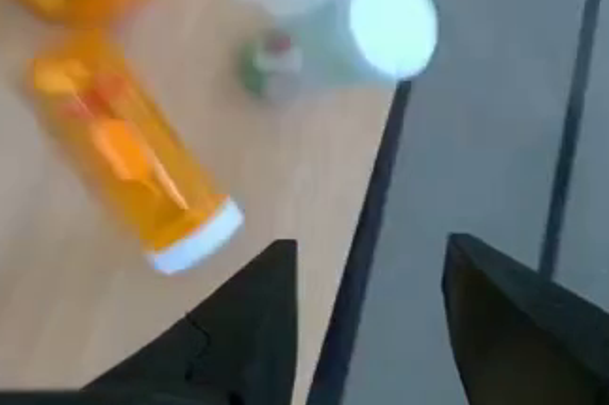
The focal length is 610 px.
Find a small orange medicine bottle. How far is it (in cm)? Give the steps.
Pixel: (106, 121)
Endpoints: (90, 181), (167, 123)
Apparent size = √((167 - 90)² + (181 - 123)²) = 96 px
Real size ≈ 2.5 cm
Depth = focal length × real size / apparent size = 610 × 2.5 / 96 = 15.9 cm
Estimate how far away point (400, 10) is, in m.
0.140
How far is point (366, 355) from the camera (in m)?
1.368
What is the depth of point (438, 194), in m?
1.495
